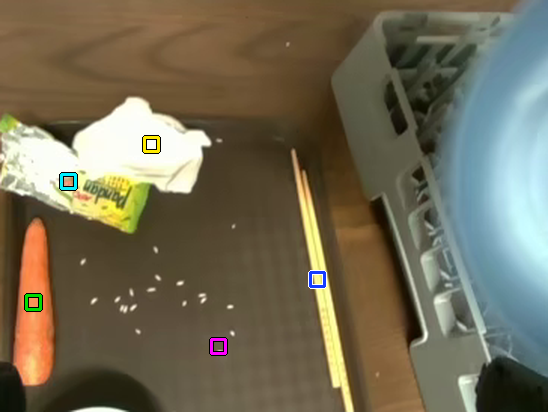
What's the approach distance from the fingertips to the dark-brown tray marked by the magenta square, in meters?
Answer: 0.266 meters
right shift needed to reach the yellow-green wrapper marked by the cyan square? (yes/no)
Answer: no
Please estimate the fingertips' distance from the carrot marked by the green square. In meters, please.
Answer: 0.340 meters
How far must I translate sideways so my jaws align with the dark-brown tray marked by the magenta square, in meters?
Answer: 0.029 meters left
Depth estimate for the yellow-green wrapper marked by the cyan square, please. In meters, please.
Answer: 0.433 meters
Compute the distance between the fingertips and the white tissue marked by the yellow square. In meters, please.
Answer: 0.383 meters
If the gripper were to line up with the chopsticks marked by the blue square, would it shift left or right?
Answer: right
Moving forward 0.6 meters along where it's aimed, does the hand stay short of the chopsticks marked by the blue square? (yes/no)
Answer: no
